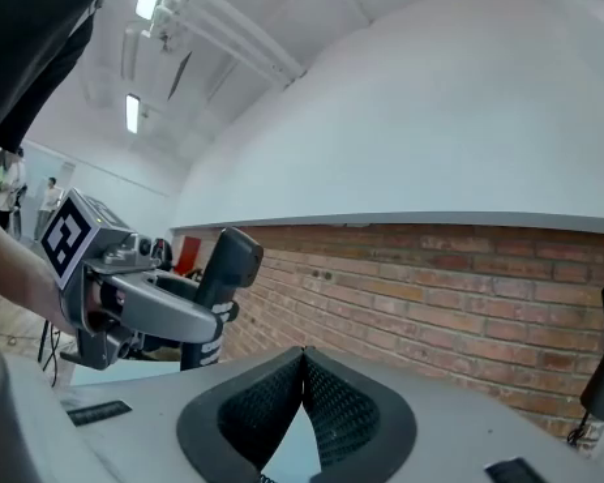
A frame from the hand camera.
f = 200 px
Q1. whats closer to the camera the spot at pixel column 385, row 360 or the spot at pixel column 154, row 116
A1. spot at pixel column 385, row 360

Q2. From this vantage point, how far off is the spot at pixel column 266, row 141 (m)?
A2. 1.4

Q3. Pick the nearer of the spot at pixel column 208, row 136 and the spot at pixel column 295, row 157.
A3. spot at pixel column 295, row 157

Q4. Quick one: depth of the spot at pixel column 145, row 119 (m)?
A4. 2.5

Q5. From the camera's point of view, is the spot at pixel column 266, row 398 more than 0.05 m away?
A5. yes

